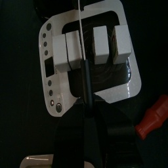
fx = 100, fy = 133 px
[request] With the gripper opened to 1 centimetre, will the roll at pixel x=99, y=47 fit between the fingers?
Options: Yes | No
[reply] No
